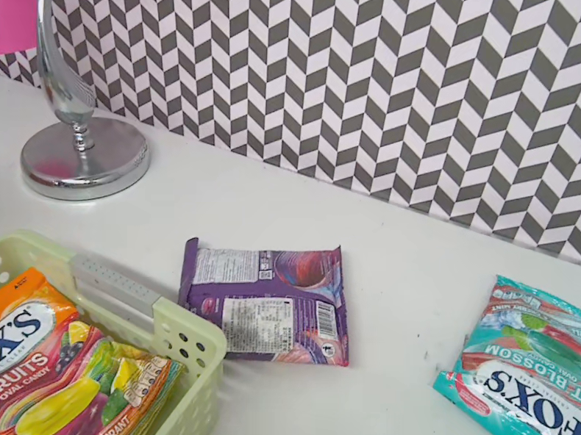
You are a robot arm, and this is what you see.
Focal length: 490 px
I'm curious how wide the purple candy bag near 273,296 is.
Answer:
The width across the purple candy bag near 273,296 works out to 15 cm.
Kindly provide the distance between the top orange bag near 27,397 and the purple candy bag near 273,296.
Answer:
The distance separating the top orange bag near 27,397 and the purple candy bag near 273,296 is roughly 21 cm.
